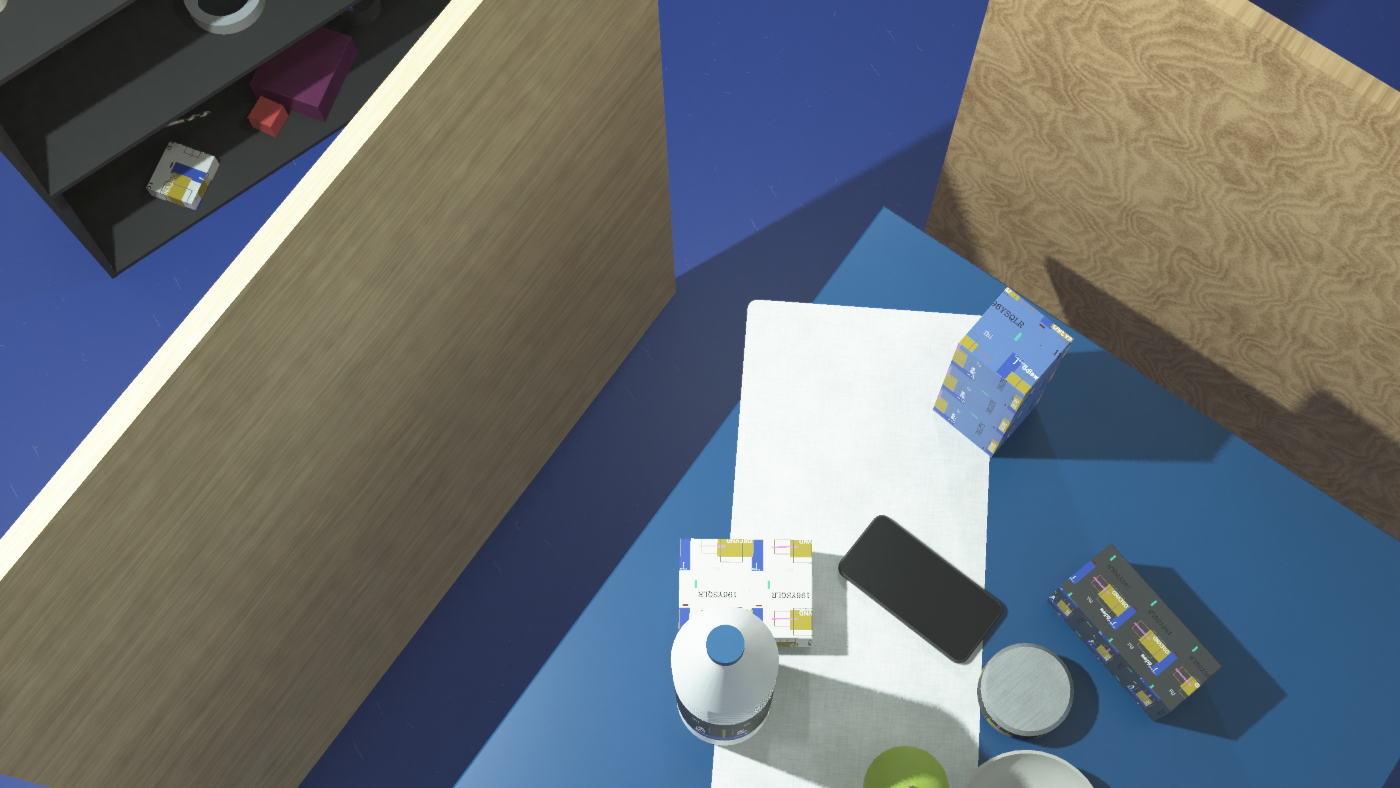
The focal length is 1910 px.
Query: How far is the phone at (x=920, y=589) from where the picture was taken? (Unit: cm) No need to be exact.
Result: 180 cm
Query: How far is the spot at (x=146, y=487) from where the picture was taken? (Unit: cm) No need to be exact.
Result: 150 cm
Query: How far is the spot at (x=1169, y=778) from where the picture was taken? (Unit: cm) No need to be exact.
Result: 176 cm
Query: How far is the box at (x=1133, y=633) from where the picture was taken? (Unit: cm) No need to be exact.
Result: 172 cm
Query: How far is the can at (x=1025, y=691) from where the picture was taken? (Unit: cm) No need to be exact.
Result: 174 cm
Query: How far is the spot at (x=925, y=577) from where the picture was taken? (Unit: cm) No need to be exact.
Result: 180 cm
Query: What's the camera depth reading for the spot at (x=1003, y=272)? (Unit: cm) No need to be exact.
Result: 233 cm
